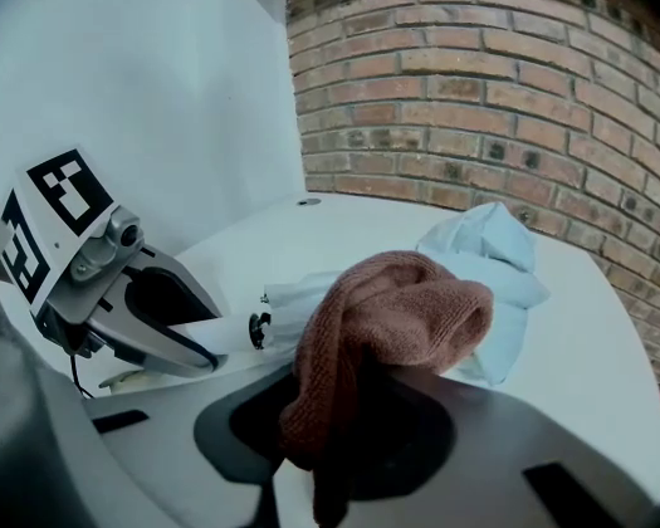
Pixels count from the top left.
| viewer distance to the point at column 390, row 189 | 468 mm |
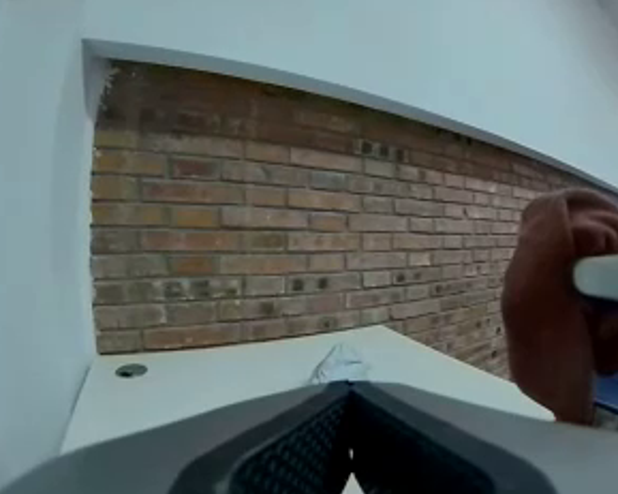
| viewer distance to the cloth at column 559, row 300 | 175 mm |
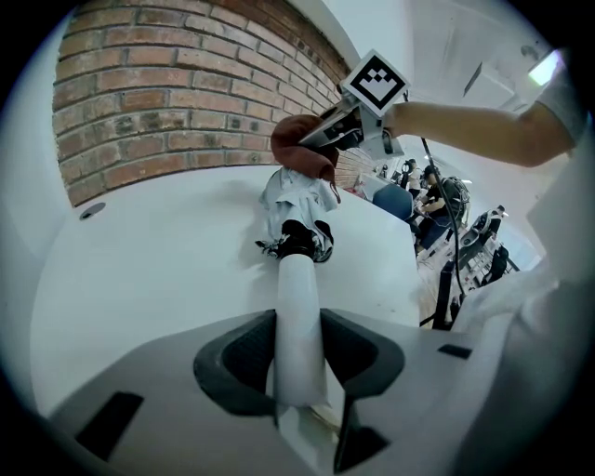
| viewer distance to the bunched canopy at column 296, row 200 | 152 mm |
